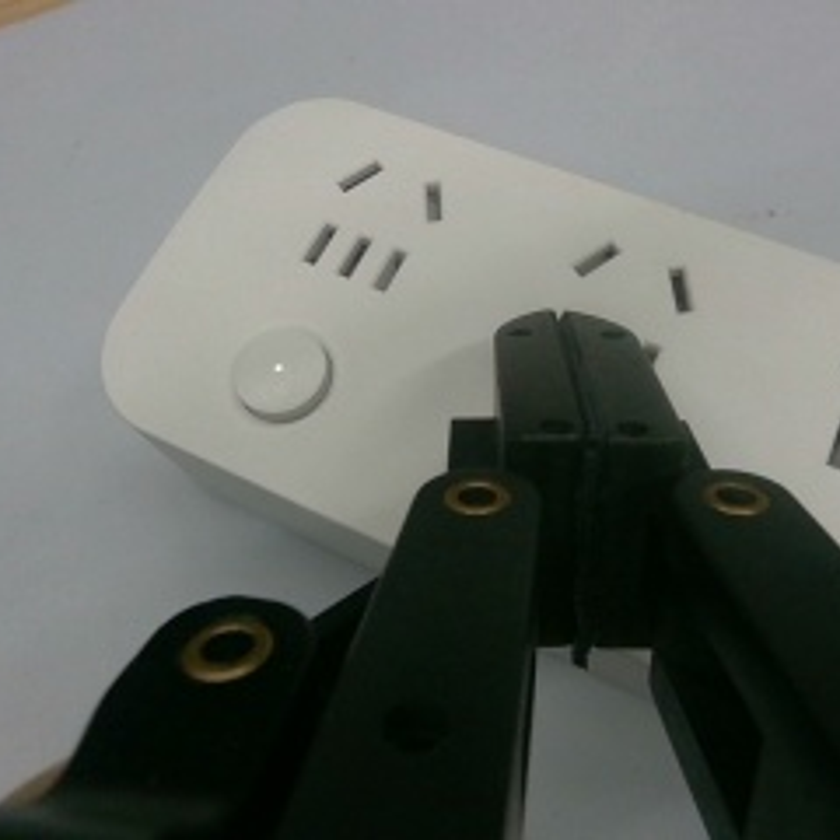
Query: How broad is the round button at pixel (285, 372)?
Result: 15 mm.
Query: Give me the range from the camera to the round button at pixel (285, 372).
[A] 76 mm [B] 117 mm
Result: B
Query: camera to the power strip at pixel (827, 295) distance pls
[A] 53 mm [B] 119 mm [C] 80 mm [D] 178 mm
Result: B
